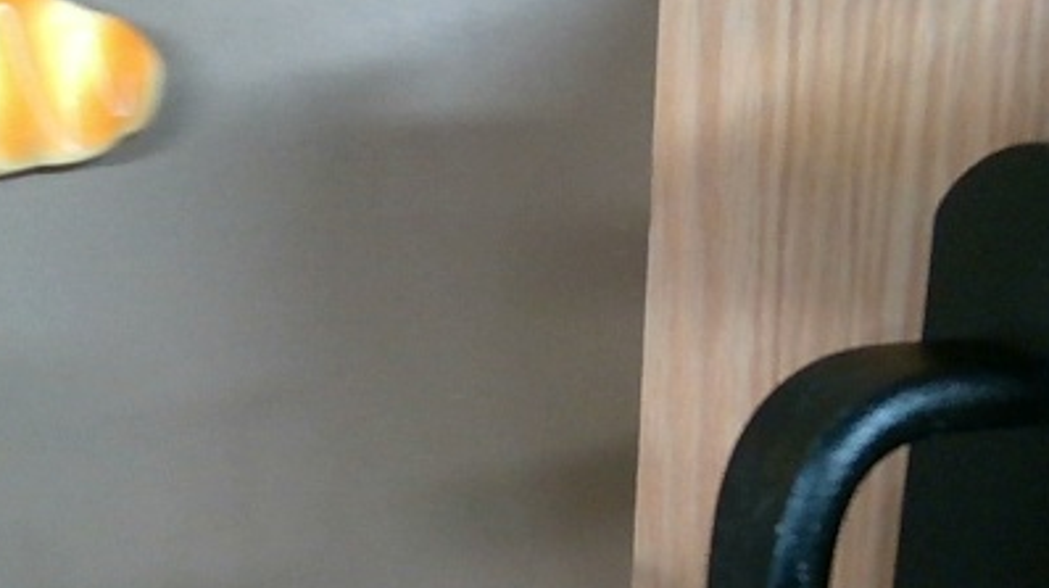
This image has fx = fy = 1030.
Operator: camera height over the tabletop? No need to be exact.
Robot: 34 centimeters.
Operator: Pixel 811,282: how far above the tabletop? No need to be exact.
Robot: 21 centimeters.
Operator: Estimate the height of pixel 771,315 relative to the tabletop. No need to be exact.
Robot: 20 centimeters.
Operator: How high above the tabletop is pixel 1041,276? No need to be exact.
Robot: 25 centimeters.
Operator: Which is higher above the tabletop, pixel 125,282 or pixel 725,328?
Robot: Pixel 725,328.
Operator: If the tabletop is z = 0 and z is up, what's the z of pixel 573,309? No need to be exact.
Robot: 0 centimeters.
